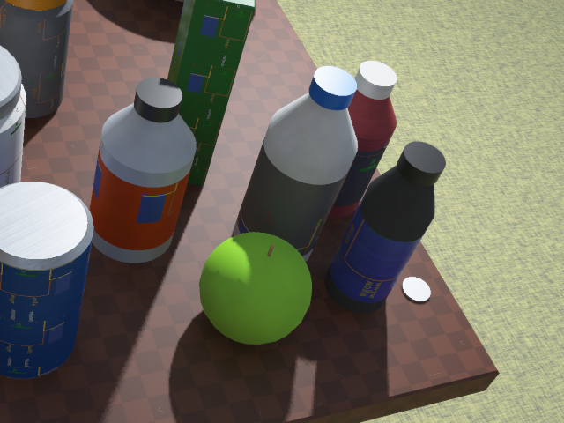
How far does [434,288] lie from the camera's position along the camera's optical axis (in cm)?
70.6

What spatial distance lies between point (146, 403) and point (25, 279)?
0.450ft

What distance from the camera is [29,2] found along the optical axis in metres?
0.627

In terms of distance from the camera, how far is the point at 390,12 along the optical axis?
2.458m

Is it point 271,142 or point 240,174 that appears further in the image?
point 240,174

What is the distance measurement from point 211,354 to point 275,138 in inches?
6.19

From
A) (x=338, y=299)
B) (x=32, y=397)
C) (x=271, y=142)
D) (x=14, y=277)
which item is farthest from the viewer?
(x=338, y=299)

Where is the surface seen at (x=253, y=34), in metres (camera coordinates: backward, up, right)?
(-0.875, 0.178, -0.029)

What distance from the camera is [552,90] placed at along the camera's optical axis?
240.9cm

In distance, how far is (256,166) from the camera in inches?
25.02

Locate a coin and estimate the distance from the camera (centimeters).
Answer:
(416, 289), 69.7 centimeters

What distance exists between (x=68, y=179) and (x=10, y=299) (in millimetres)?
204

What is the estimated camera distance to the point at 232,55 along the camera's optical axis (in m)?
0.617

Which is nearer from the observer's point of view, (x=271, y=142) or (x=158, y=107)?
(x=158, y=107)

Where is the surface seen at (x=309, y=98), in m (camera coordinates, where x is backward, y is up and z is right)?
(-0.587, 0.077, 0.019)

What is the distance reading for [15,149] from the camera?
0.569 m

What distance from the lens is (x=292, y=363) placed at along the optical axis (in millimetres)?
620

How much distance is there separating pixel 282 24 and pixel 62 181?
331 millimetres
